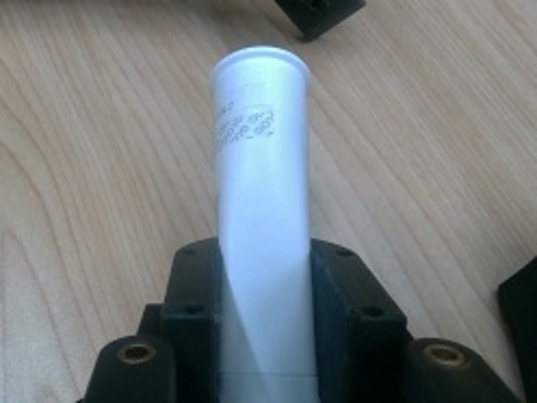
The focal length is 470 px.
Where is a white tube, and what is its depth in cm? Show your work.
Location: (260, 230)
Endpoints: (220, 246), (311, 242)
Size in pixels = √((311 − 220)² + (246 − 242)²) = 91 px
True size ≈ 2.0 cm
Depth = focal length × true size / size in pixels = 470 × 2.0 / 91 = 10.3 cm
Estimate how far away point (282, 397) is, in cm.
8.7
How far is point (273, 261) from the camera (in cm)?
9.7
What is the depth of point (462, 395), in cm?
6.2
